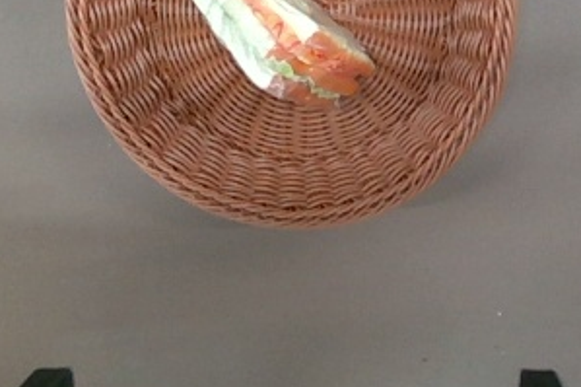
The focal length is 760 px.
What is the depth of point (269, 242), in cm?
59.5
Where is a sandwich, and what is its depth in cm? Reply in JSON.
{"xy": [273, 14], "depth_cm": 43.3}
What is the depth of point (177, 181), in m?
0.523
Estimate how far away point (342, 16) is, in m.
0.527
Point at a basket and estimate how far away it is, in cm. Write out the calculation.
Pixel: (142, 121)
Endpoints: (67, 0), (515, 0)
Span in pixels = 515 - 67 = 448 px
Real span ≈ 29.2 cm
Depth = focal length × real span / span in pixels = 760 × 29.2 / 448 = 49.5 cm
